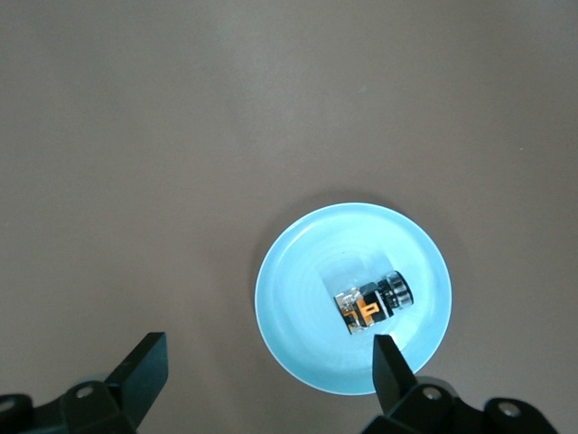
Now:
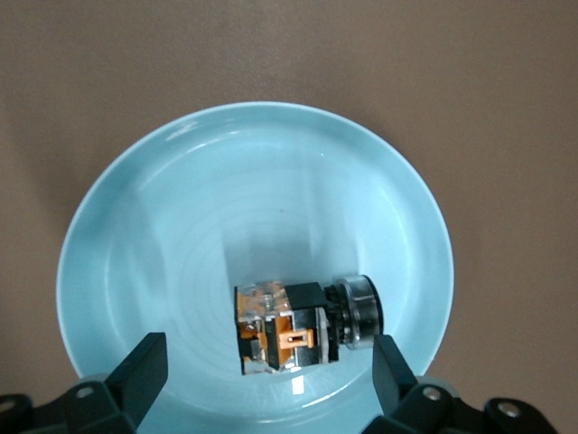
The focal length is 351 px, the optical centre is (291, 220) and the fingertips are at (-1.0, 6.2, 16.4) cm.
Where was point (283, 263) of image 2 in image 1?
[352, 278]
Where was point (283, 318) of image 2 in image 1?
[360, 301]
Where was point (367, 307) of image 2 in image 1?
[400, 286]
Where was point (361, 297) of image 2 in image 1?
[396, 281]
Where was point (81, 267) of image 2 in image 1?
[263, 310]
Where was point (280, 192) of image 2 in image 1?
[340, 244]
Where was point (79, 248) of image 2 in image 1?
[260, 302]
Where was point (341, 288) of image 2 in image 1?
[385, 280]
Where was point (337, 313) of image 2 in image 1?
[386, 292]
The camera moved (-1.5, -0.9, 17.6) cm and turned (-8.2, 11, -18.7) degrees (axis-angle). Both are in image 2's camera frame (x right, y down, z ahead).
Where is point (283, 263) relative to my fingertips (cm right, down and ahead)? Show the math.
In image 1: (352, 278)
Lens distortion: small
Without the rotation = (352, 278) rotated by (8.2, -11, 18.7) degrees = (272, 233)
Parallax in y = 233 - 263 = -30 px
Pixels from centre = 233 - 220 = 13 px
Depth = (focal length · move down - pixels from centre · move ahead) / parallax = (351 · (-0.9) - 13 · 17.6) / (-30) = (-315.9 - 228.8) / (-30) = -544.7 / (-30) = 18.2 cm
Right of the camera = (x - centre x) · depth / focal length = (283 - 291) · 18.2 / 351 = -0.4 cm
Down from the camera = (y - centre y) · depth / focal length = (263 - 220) · 18.2 / 351 = 2.2 cm
From the fingertips = (right, down, depth) - fingertips = (-0.4, 2.2, 18.2) - (-1.0, 6.2, 16.4) = (0.6, -4.0, 1.8) cm
Between the fingers? no
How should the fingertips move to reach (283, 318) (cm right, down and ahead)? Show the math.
In image 1: (360, 301)
Lens distortion: small
Without the rotation = (360, 301) rotated by (8.2, -11, 18.7) degrees = (272, 256)
Parallax in y = 256 - 318 = -62 px
Pixels from centre = 256 - 220 = 36 px
Depth = (focal length · move down - pixels from centre · move ahead) / parallax = (351 · (-0.9) - 36 · 17.6) / (-62) = (-315.9 - 633.6) / (-62) = -949.5 / (-62) = 15.3 cm
Right of the camera = (x - centre x) · depth / focal length = (283 - 291) · 15.3 / 351 = -0.3 cm
Down from the camera = (y - centre y) · depth / focal length = (318 - 220) · 15.3 / 351 = 4.3 cm
From the fingertips = (right, down, depth) - fingertips = (-0.3, 4.3, 15.3) - (-1.0, 6.2, 16.4) = (0.7, -1.9, -1.1) cm
Between the fingers? no
